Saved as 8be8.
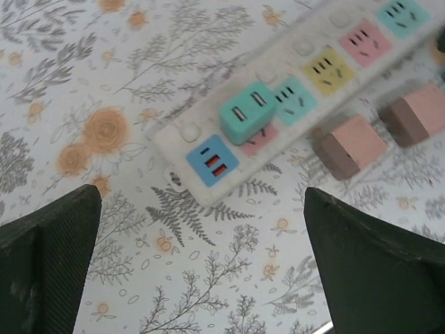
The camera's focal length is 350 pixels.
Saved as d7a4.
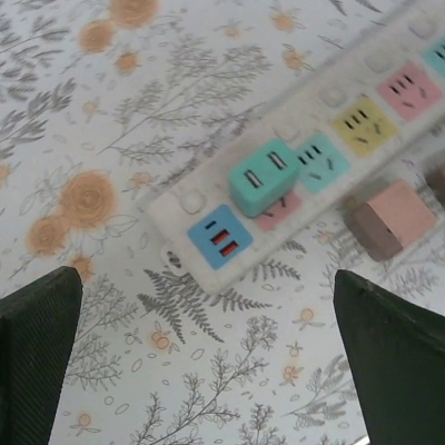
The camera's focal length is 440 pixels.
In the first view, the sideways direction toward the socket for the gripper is right.
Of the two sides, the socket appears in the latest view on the right.
